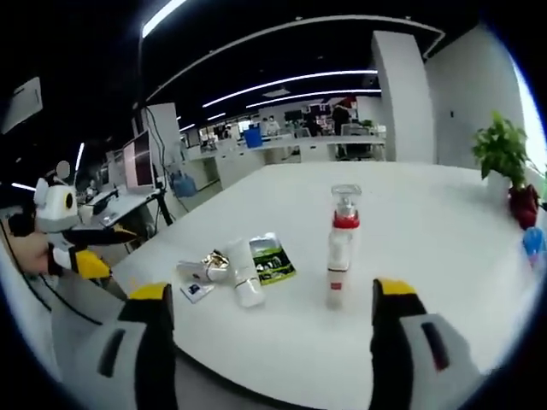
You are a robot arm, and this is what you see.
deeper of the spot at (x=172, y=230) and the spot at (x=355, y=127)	The spot at (x=355, y=127).
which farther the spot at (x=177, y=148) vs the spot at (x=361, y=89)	The spot at (x=361, y=89).
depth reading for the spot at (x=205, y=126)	5.08 metres.
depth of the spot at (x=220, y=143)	3.06 metres.
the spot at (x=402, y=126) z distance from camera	1.87 metres.
